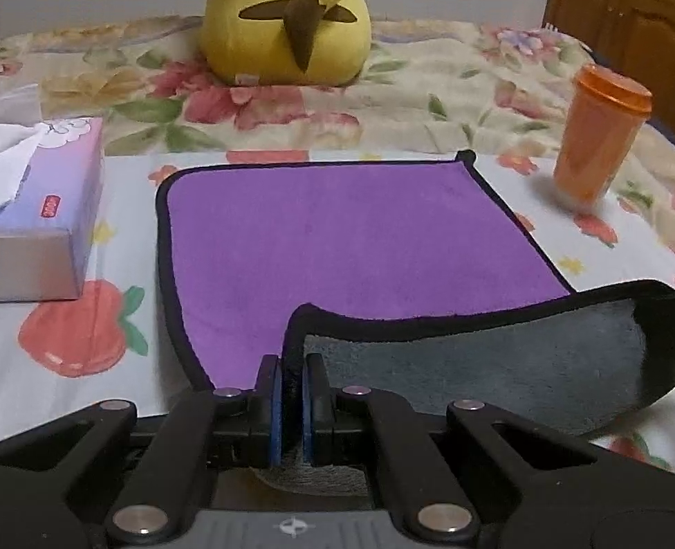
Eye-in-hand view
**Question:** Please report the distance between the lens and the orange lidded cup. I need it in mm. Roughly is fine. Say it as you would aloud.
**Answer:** four hundred twenty millimetres

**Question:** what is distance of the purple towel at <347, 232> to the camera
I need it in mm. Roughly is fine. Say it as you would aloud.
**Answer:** three hundred seventy-nine millimetres

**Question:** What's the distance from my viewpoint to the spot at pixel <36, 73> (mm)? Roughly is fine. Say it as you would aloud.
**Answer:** six hundred twelve millimetres

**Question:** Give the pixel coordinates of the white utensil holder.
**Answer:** no white utensil holder in view

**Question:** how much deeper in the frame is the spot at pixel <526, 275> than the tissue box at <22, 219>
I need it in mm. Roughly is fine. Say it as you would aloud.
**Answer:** one hundred twenty millimetres

